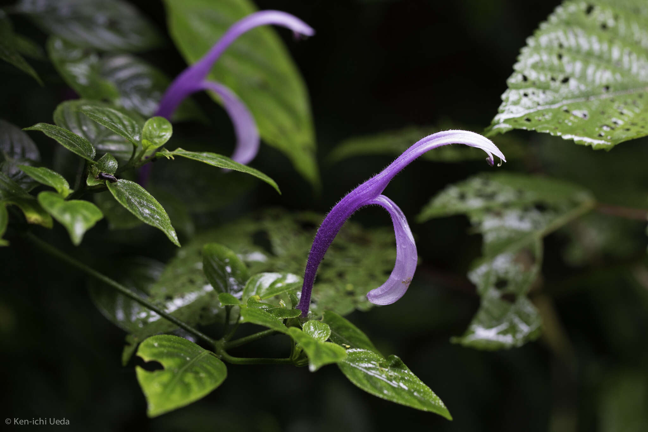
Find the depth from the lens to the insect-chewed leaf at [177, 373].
91 mm.
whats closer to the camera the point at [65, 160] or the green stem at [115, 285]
The green stem at [115, 285].
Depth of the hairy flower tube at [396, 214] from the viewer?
103 mm.
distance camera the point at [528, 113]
115 mm.
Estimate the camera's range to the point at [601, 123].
120 mm.
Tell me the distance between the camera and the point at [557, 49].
135 mm.
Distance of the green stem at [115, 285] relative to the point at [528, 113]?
83 mm.
